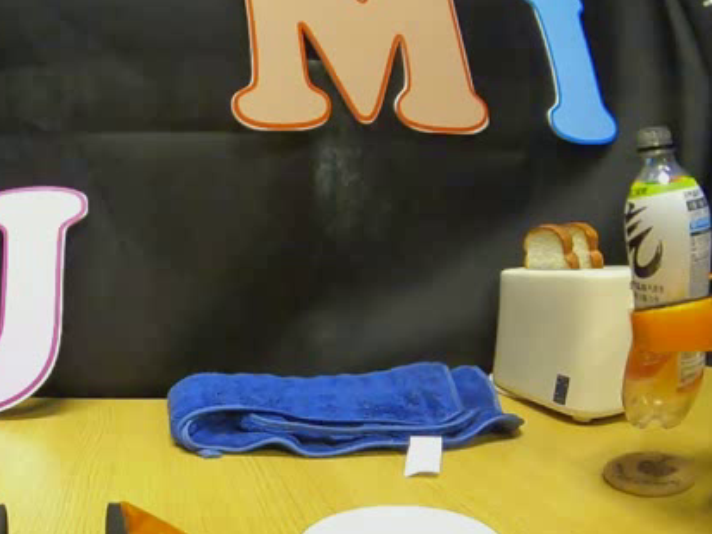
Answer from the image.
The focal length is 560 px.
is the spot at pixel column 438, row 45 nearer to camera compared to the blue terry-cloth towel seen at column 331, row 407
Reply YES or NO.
NO

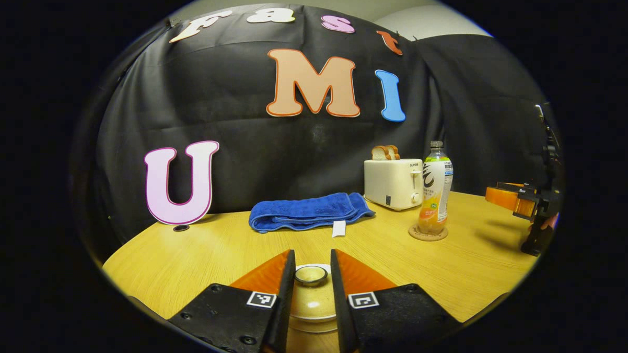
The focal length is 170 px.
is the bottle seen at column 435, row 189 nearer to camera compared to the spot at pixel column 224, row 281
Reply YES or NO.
NO

